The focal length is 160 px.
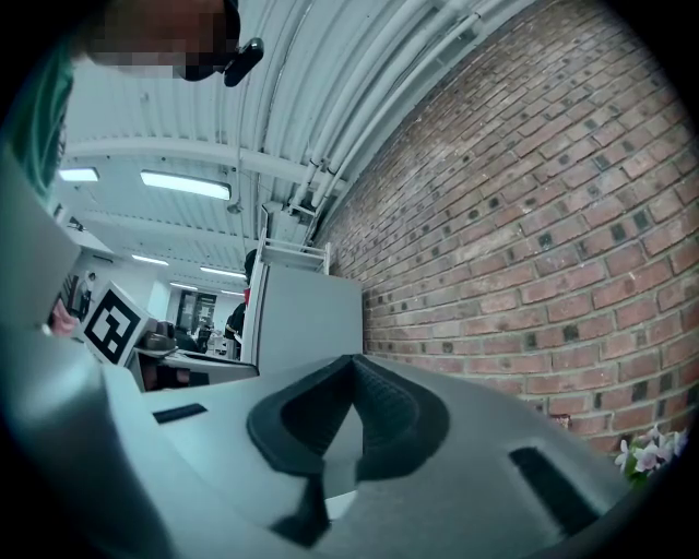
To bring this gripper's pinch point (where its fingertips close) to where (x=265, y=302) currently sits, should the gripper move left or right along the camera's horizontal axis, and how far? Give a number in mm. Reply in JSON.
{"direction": "left", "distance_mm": 354}

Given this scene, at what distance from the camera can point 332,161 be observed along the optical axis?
1.21 meters

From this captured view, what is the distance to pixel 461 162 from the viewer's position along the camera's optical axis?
1.686 ft

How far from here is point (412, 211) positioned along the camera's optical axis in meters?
0.74

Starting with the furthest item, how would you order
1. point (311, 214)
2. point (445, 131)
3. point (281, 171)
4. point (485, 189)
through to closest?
point (311, 214)
point (281, 171)
point (445, 131)
point (485, 189)

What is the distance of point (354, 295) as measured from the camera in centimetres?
86.7

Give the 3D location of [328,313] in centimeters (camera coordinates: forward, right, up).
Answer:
(76.1, -11.5, -18.9)

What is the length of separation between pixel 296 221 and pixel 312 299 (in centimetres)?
165.0

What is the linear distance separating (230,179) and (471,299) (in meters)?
2.59

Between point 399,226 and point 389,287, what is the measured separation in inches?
12.52

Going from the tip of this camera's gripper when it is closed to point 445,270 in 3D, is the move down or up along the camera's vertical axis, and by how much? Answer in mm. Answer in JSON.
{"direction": "up", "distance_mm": 66}

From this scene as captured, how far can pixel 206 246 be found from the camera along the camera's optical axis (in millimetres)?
2854

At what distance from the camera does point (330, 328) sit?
745 mm

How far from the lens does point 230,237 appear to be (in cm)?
274.7

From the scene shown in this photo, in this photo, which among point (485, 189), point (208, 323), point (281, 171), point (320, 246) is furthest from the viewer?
point (208, 323)

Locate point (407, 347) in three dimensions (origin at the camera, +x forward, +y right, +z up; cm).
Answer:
(63.3, 23.0, -30.8)

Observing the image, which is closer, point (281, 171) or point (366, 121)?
point (366, 121)

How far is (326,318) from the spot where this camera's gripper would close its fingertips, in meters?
0.67

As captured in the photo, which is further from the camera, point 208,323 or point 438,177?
point 208,323

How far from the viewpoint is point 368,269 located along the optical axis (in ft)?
3.29

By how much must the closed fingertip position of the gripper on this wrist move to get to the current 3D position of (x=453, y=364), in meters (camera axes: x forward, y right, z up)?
(0.343, 0.337, -0.242)

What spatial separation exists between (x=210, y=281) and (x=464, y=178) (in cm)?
499.9

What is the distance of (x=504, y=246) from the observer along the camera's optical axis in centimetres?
37.7

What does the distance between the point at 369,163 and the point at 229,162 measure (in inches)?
54.55

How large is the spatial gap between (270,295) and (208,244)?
3.52 meters

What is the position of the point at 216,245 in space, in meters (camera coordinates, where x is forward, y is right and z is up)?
(2.873, -2.858, 0.607)

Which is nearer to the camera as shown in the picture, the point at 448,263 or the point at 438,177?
the point at 448,263
